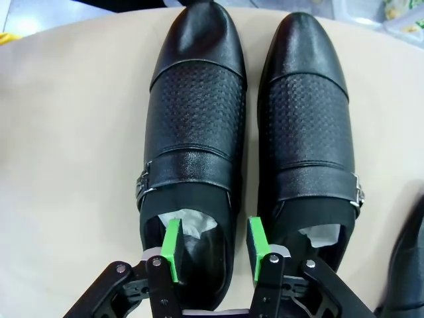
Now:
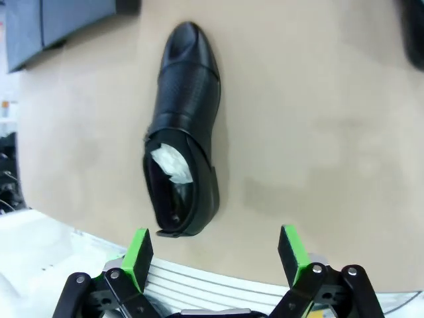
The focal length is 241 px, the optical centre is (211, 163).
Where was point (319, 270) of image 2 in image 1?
on the gripper
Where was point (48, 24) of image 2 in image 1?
out of view
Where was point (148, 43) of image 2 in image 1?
[5, 204]
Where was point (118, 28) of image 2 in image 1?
out of view
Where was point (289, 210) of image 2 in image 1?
out of view
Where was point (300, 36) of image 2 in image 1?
[130, 241]
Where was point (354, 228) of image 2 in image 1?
out of view
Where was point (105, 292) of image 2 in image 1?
on the gripper
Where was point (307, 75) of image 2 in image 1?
hidden
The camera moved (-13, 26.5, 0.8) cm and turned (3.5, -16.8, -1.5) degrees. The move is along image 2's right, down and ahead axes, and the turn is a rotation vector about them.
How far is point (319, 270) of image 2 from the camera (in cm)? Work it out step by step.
Same point in image 1: it moves with the camera, so can't triangulate
Depth by eye ≈ 9.0 cm
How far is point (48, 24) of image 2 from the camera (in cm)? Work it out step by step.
Same point in image 1: out of view, so can't triangulate
Depth by eye ≈ 33.6 cm
